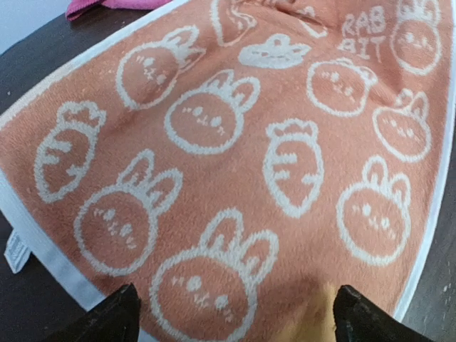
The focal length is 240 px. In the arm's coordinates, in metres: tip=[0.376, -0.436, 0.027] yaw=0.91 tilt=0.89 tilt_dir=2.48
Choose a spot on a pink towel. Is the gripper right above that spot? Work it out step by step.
Pink towel: at (73, 14)
Spot straight below the gripper: (236, 301)
Offset right in the image ≈ -0.209 m
Offset up in the image ≈ 0.282 m
Image right, in the arm's axes = (cos(yaw), sin(yaw)) = (cos(0.91), sin(0.91)) = (0.614, 0.790)
Image up, in the arm's axes = (-sin(yaw), cos(yaw)) = (-0.790, 0.614)
Move = offset right × image right + offset up × image up = -0.209 × (0.614, 0.790) + 0.282 × (-0.790, 0.614) = (-0.351, 0.008) m
Target = tip + move = (0.376, -0.436) + (-0.351, 0.008) = (0.025, -0.428) m
Distance to move = √((-0.351)² + 0.008²) = 0.351 m
Lined up (within 0.02 m)? 0.351 ≥ 0.02, so no
